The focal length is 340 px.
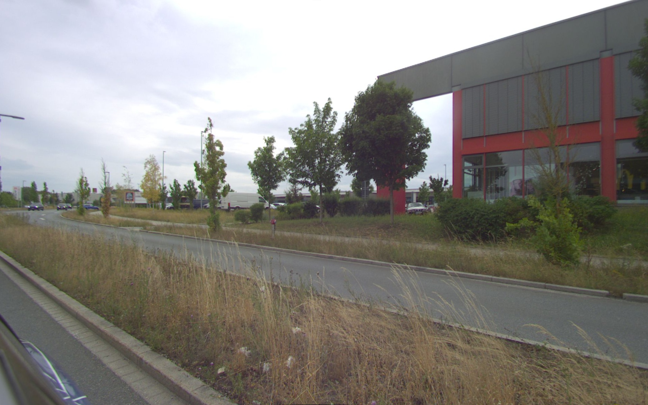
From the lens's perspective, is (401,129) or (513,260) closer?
(513,260)

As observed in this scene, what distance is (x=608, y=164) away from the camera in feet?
59.4

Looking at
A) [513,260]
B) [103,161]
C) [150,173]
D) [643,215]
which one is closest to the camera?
[513,260]

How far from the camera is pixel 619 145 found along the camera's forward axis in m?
17.7

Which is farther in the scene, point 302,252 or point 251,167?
point 251,167

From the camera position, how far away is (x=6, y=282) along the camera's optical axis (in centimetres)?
633

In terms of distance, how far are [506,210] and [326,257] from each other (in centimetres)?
833

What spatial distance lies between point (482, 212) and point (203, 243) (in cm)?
1203

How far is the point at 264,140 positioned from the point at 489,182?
16848 millimetres

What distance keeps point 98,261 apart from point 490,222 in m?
13.6

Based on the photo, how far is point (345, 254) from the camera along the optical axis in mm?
11024

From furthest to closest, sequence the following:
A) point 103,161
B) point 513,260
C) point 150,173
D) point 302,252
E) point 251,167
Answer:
1. point 150,173
2. point 103,161
3. point 251,167
4. point 302,252
5. point 513,260

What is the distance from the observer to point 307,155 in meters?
21.4

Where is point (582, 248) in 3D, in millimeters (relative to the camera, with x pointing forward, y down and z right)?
(7699, 1057, 6031)

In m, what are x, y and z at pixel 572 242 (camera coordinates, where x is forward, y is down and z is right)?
(7.85, 0.94, 5.91)

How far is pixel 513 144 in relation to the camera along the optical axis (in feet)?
68.9

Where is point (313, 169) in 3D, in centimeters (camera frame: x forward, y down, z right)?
(2188, -202, -34)

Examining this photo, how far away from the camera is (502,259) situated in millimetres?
9564

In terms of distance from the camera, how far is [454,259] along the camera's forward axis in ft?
29.1

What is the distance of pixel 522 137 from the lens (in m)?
20.8

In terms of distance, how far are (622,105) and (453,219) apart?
39.0 ft

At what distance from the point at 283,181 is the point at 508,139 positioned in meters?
15.6

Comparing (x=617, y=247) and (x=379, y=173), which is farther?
(x=379, y=173)
